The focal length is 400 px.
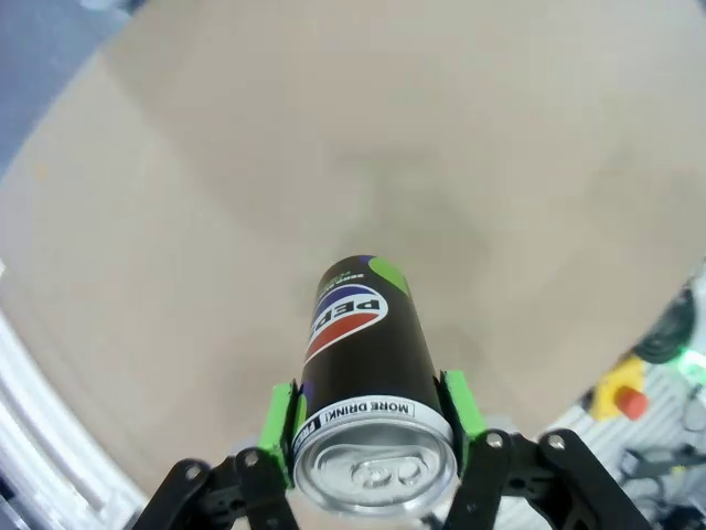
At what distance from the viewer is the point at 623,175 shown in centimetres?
32.6

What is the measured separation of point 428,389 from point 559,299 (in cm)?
27.1

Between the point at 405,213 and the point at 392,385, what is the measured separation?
231 mm

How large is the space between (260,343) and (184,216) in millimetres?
133

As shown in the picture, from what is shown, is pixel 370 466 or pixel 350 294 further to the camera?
pixel 350 294

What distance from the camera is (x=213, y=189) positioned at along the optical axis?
0.325 metres

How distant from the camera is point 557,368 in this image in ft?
1.153

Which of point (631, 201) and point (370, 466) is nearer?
point (370, 466)

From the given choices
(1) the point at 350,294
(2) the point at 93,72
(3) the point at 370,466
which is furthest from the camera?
(2) the point at 93,72

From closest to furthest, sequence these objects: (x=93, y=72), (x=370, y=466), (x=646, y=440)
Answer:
(x=370, y=466) < (x=93, y=72) < (x=646, y=440)

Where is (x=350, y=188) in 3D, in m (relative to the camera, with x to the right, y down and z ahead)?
(-0.009, -0.081, 0.327)

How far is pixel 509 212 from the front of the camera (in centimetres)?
33.1

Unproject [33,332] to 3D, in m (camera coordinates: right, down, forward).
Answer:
(-0.373, 0.054, 0.344)

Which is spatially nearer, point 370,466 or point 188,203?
point 370,466

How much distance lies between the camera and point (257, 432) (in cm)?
35.3

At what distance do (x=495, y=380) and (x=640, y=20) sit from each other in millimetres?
441

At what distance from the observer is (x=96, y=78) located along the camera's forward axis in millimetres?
305

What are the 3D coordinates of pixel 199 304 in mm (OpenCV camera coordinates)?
(-146, 17, 340)

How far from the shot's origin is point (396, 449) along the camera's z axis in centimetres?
11.2

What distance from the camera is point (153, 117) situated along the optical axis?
0.314 m

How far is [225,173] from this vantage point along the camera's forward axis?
1.062 feet

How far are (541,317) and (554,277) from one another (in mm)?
39

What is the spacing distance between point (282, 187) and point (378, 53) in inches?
5.76
